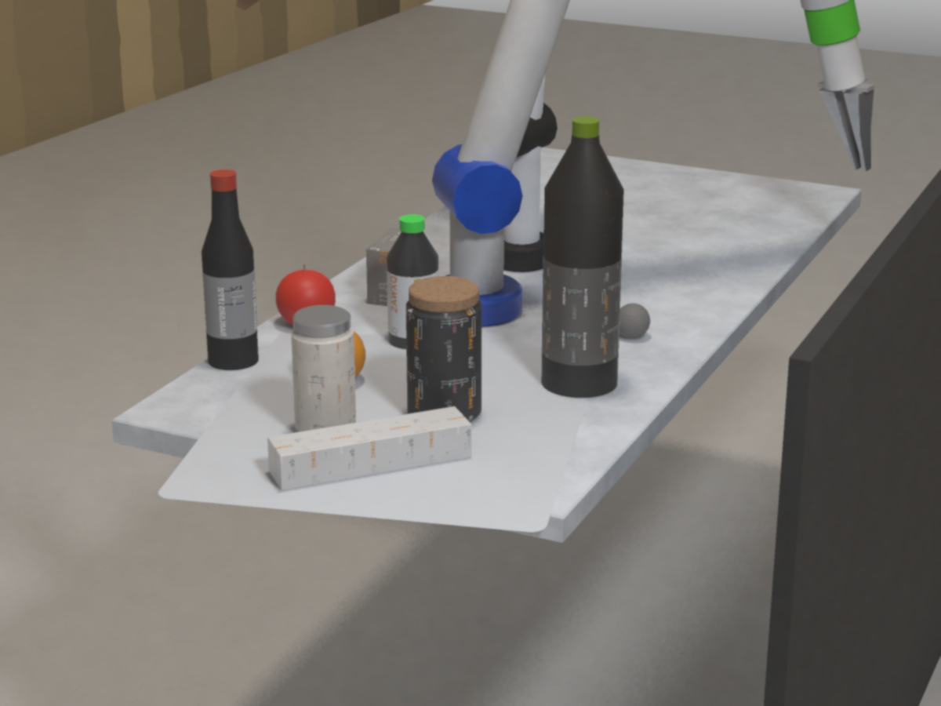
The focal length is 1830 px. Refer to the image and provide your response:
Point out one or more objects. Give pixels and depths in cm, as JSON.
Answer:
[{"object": "jar", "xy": [323, 368], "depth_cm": 191.9}, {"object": "box", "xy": [368, 448], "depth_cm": 186.9}]

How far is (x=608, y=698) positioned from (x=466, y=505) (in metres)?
0.874

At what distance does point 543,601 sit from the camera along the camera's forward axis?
2849 millimetres

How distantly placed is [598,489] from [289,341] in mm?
509

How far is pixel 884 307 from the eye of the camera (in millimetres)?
1877

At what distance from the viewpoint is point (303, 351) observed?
1.917 metres

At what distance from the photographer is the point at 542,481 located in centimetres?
186.9

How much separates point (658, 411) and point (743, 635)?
2.750ft

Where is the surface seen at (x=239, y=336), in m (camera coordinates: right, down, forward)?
(-0.268, -0.020, 2.119)

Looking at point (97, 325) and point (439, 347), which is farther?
point (97, 325)

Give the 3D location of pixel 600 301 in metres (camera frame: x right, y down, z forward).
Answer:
(0.144, -0.057, 2.019)

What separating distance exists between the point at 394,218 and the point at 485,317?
235.4 cm

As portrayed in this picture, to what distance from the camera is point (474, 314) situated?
194.9 centimetres

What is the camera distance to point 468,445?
191.3 centimetres

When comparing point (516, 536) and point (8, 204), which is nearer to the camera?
point (516, 536)

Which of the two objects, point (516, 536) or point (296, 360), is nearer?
point (296, 360)

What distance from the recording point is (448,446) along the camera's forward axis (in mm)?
1904

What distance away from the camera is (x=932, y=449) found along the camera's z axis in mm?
2313
